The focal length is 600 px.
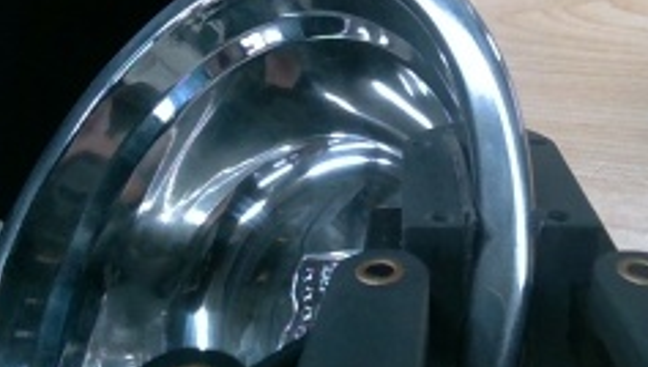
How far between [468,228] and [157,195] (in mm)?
128

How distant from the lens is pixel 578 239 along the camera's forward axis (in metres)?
0.07

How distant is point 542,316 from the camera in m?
0.07

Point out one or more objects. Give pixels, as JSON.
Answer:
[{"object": "bowl", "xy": [255, 225]}]

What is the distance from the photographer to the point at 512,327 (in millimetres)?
70

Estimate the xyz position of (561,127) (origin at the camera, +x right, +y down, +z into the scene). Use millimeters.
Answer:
(94, -22, 223)

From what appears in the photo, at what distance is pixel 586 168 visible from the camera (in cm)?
20.5

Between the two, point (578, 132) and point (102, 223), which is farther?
point (578, 132)

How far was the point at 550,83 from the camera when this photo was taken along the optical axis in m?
0.24

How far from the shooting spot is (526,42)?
26.4 cm

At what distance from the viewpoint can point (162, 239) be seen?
0.18 meters

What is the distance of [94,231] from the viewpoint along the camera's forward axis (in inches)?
7.06

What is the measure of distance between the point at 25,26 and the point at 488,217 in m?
0.91

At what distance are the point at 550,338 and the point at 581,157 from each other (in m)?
0.15

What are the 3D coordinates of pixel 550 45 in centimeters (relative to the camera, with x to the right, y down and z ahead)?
(10.1, -6.2, 25.0)
